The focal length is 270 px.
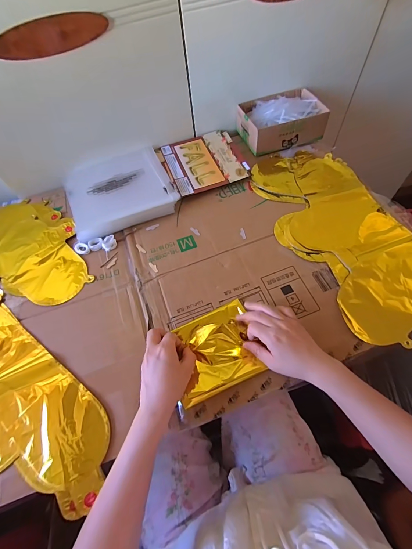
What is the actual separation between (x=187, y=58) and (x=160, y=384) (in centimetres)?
62.1

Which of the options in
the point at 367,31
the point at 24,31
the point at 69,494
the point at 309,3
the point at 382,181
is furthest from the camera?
the point at 382,181

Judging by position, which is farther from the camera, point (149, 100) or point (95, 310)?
point (149, 100)

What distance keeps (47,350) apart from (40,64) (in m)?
0.532

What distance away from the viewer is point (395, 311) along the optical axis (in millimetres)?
443

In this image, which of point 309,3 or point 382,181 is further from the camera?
point 382,181

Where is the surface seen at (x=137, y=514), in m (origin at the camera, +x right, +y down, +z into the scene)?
(-0.077, 0.265, 0.321)

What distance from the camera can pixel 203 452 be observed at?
534 millimetres

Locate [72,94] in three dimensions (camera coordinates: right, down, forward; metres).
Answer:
(-0.285, -0.386, 0.552)

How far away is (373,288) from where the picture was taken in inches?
18.23

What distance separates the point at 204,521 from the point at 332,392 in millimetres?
249

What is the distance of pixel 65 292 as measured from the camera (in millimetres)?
500

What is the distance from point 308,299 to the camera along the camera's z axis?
1.538ft

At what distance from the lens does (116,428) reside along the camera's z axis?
0.392m

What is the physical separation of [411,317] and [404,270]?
3.36 inches

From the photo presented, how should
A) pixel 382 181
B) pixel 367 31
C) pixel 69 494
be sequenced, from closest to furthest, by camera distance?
pixel 69 494
pixel 367 31
pixel 382 181

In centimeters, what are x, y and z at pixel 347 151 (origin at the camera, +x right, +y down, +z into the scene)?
(72.2, -63.6, 135.8)

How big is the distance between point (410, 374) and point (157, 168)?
74.2 centimetres

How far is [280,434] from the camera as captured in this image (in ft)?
1.623

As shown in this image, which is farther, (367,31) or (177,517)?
(367,31)

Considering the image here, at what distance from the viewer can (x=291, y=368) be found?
0.386 metres

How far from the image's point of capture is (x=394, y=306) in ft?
1.467

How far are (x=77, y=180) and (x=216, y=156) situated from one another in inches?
13.01
